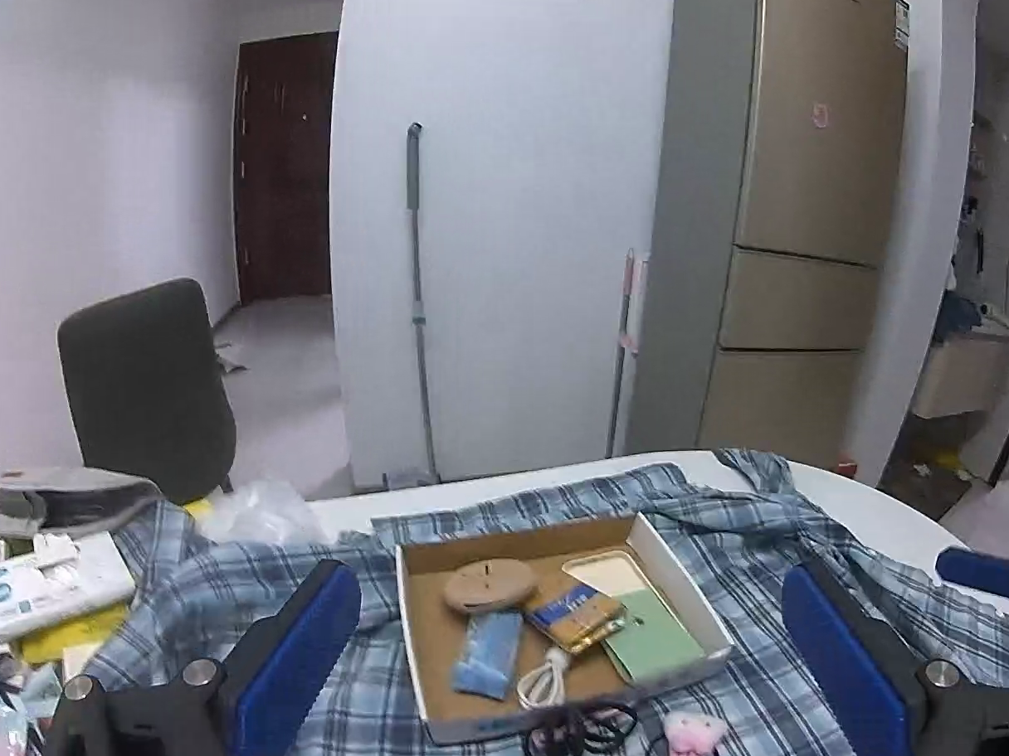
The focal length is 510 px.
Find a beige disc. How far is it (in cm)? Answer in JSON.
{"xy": [489, 587], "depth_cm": 39.9}
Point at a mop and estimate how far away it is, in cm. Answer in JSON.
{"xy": [419, 297], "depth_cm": 136.3}
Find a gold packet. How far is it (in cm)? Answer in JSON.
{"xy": [578, 613], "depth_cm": 38.3}
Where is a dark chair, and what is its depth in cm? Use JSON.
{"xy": [145, 388], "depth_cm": 75.0}
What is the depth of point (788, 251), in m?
1.092
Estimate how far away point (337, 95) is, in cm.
104.8
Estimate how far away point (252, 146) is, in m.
2.908
